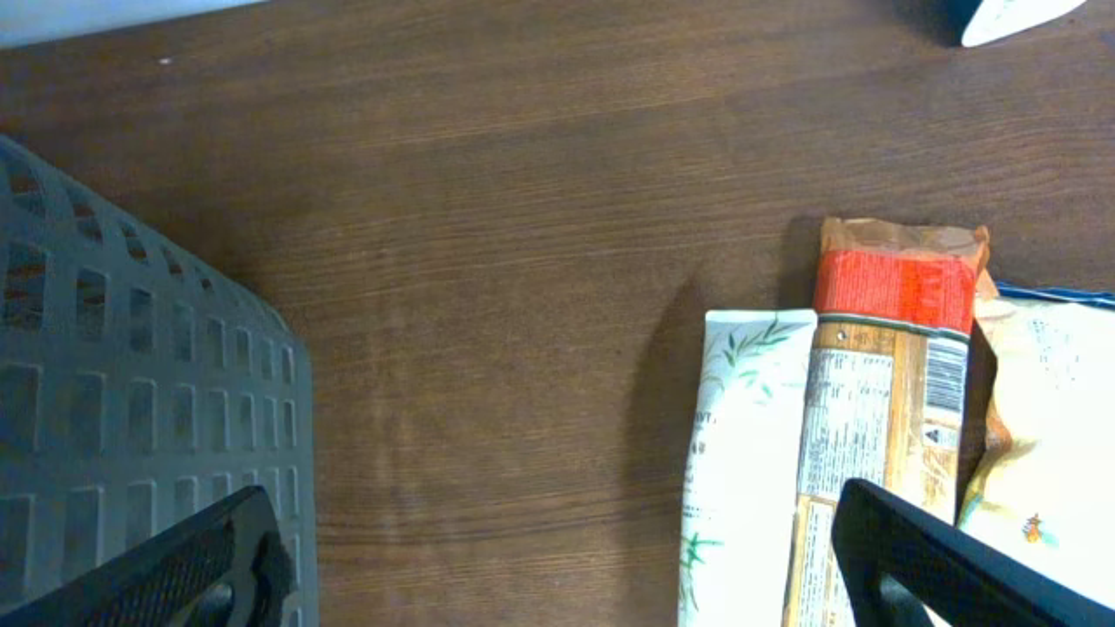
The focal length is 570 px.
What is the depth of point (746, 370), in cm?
30.3
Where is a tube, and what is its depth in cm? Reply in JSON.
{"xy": [741, 469], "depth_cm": 29.6}
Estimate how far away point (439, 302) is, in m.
0.38
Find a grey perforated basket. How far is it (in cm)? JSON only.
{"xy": [157, 411], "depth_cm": 21.3}
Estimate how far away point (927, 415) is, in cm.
29.6
